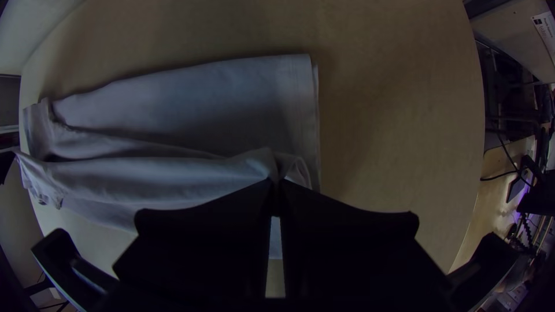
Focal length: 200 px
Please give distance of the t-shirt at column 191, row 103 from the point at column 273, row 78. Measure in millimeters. About 79 mm.
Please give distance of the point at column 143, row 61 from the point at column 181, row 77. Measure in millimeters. About 64 mm.
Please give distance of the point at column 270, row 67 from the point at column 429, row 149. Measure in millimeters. About 197 mm.
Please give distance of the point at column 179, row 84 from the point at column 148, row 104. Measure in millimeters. About 42 mm.
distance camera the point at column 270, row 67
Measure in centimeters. Its depth is about 16 cm.
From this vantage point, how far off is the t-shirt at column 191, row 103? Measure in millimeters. It's 171 mm away.
